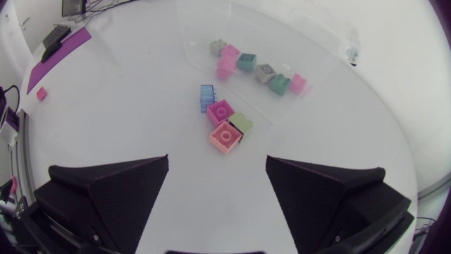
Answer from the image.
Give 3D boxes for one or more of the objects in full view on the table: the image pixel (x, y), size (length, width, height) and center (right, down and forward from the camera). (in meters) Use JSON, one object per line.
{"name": "blue toy block", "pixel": [208, 95], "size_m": [0.032, 0.022, 0.031], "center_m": [-0.026, -0.041, 0.246]}

